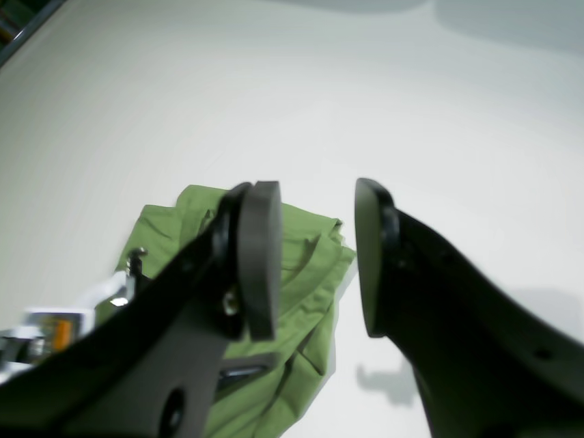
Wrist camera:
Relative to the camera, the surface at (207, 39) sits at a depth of 47.5 centimetres.
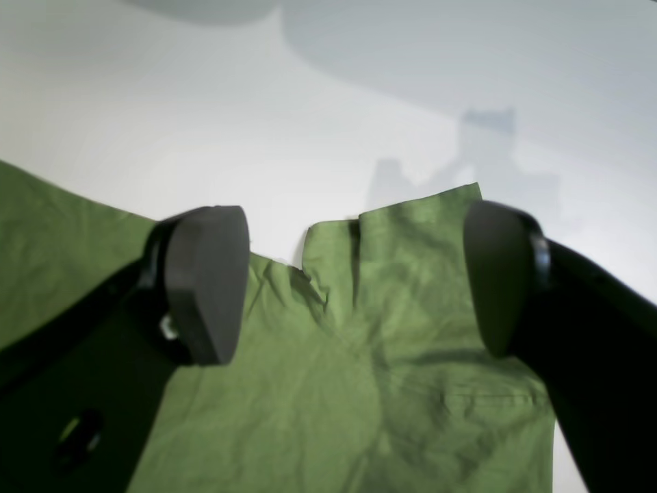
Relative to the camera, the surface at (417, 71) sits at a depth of 34.6 centimetres.
